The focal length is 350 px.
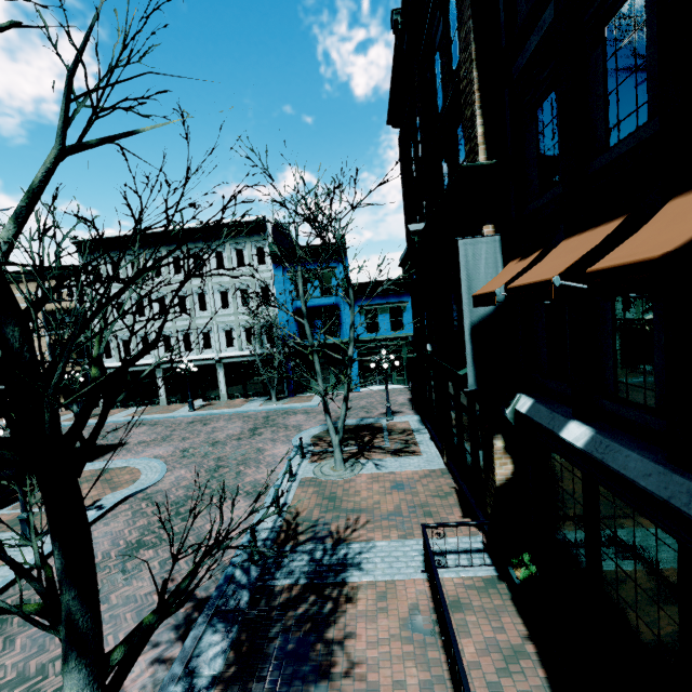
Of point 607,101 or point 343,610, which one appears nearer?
point 607,101

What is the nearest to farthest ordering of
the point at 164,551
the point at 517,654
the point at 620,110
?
1. the point at 620,110
2. the point at 517,654
3. the point at 164,551

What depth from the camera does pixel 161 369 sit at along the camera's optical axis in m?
27.4

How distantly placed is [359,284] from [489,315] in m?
18.9

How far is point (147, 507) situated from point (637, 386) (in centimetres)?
1343

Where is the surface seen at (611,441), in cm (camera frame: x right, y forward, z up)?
(313, 408, -113)

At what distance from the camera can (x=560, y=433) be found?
497cm

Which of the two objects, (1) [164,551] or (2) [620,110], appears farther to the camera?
(1) [164,551]

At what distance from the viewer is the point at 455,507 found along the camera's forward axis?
9617 mm

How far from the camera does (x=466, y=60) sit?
22.3 ft

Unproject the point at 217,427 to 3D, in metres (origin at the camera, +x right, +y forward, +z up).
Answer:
(-7.51, 20.28, -4.79)

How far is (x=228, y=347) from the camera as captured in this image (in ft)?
88.7

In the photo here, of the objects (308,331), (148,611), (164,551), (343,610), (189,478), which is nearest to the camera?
(343,610)

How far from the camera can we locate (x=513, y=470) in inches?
276

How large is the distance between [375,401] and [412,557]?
49.6ft

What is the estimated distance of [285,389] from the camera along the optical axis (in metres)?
27.0

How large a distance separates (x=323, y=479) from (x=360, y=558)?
14.0 feet

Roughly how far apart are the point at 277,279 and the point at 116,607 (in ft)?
69.2

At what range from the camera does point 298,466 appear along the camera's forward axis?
524 inches

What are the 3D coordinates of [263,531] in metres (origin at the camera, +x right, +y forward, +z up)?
(-2.23, 9.31, -4.99)

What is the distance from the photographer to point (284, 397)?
26391 mm

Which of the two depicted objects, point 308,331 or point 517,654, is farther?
point 308,331

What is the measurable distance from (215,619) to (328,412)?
6.91 m
